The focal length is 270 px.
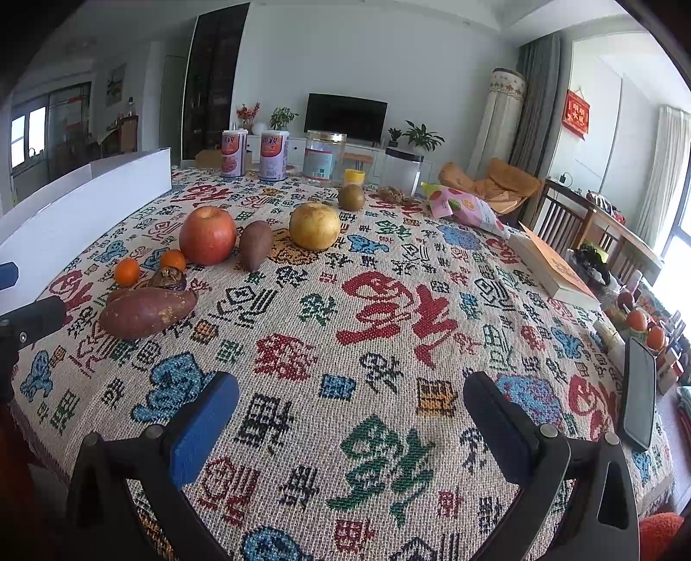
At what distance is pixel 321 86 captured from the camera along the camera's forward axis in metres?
2.235

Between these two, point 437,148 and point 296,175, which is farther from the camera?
point 437,148

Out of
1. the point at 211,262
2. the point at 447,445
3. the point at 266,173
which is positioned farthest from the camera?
the point at 266,173

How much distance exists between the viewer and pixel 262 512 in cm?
10.0

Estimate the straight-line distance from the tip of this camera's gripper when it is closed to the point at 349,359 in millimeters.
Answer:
68

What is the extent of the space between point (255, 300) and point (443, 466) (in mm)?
200

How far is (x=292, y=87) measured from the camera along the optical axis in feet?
7.411

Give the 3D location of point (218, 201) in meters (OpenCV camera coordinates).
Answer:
(-0.238, -0.173, 0.420)

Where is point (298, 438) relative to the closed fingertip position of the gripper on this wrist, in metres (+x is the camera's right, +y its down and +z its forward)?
(-0.031, 0.048, 0.011)

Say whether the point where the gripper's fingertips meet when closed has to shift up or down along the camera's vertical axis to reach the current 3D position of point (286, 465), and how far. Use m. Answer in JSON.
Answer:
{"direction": "down", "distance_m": 0.059}

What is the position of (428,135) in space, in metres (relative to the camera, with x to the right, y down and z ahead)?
(0.838, -1.712, 2.358)

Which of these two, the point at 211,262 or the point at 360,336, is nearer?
the point at 360,336

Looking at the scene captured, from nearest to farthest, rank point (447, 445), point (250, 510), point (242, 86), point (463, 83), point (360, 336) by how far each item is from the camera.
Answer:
point (250, 510)
point (447, 445)
point (360, 336)
point (463, 83)
point (242, 86)

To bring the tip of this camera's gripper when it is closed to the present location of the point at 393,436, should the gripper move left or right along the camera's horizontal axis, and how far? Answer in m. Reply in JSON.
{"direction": "right", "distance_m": 0.027}

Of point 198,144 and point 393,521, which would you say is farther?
point 198,144

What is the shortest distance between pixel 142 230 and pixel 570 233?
2.243m

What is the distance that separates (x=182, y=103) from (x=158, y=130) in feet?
3.082

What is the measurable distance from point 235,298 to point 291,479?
0.164m

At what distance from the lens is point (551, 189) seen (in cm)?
164.2

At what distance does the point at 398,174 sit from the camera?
19.83 inches

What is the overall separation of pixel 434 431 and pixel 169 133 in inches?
176.01

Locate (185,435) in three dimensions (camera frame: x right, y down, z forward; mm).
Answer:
(-49, 41, 60)

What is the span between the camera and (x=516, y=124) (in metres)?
1.867

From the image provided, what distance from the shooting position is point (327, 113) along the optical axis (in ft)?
7.859

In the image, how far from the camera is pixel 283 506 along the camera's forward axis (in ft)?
0.345

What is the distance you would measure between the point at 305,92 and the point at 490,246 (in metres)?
2.958

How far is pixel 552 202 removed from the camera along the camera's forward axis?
1.613m
